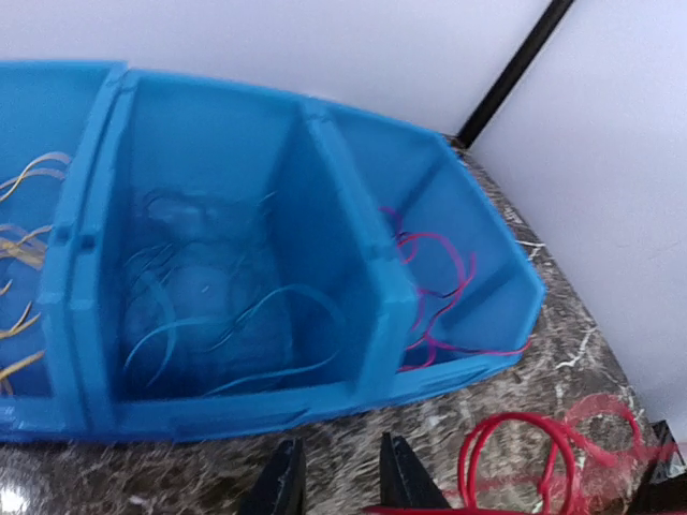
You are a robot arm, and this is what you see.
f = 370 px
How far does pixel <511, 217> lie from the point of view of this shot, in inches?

About 23.3in

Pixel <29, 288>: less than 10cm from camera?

No

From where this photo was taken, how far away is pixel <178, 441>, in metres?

About 0.174m

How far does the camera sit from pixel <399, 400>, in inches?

About 9.1in

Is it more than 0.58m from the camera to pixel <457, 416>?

No

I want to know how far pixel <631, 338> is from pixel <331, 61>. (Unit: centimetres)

About 70.2cm

